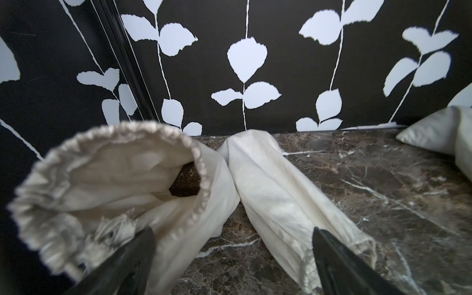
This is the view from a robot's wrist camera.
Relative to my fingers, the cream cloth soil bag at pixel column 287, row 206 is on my right.
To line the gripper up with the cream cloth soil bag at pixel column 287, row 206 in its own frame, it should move 8.0 centimetres right and 9.4 centimetres down.
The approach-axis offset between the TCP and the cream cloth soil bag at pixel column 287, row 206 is 11.0 centimetres.
